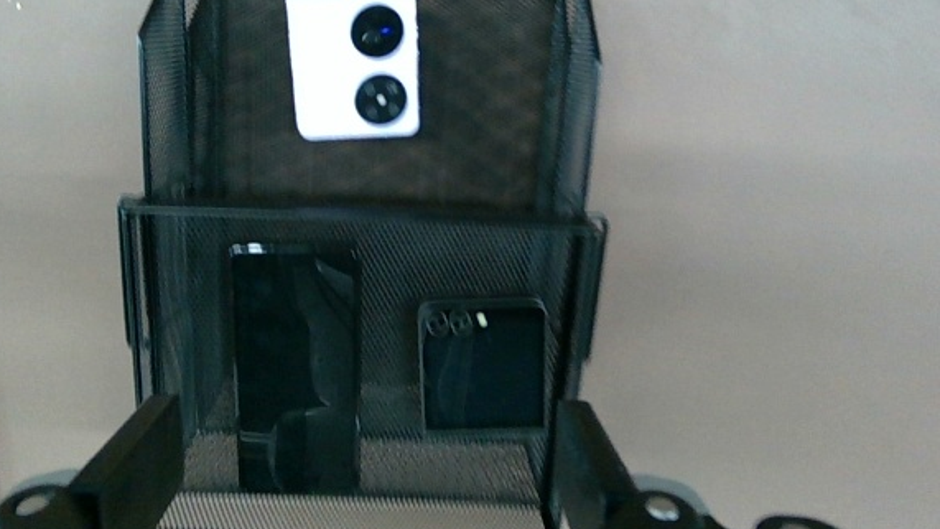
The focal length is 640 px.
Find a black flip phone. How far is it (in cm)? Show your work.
Position in the image: (293, 289)
Edge pixels: (236, 368), (358, 368)
Size in the image = 358 − 236 = 122 px
Physical size ≈ 6.9 cm
Depth = focal length × physical size ÷ size in the image = 640 × 6.9 ÷ 122 = 36.2 cm
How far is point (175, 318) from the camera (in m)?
0.399
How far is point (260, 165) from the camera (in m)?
0.474
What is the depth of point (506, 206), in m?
0.485
